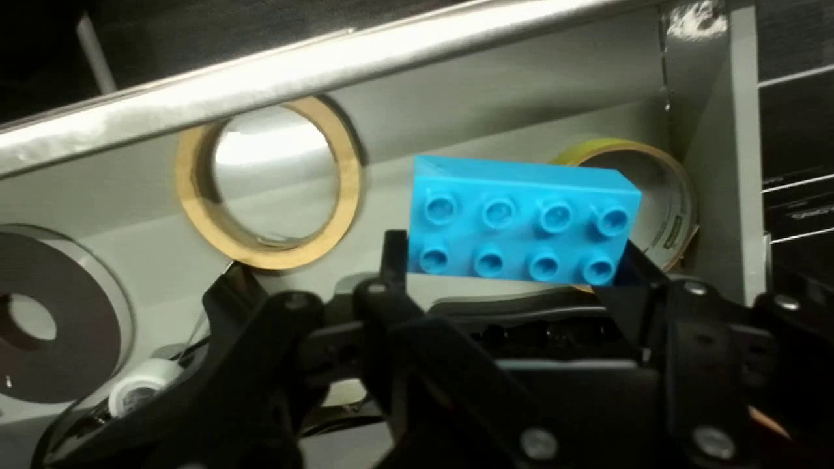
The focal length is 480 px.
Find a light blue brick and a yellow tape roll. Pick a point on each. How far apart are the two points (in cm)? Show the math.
Light blue brick: at (522, 225), depth ≈ 14.6 cm
Yellow tape roll: at (678, 201), depth ≈ 25.6 cm
Difference in the image plane ≈ 10.9 cm
Depth difference = 25.6 - 14.6 = 11.0 cm
Distance = sqrt(difference in the image plane^2 + depth difference^2) = sqrt(10.9^2 + 11.0^2) = 15.5 cm
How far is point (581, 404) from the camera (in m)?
0.09
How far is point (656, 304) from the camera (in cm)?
12.9
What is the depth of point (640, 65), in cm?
27.0
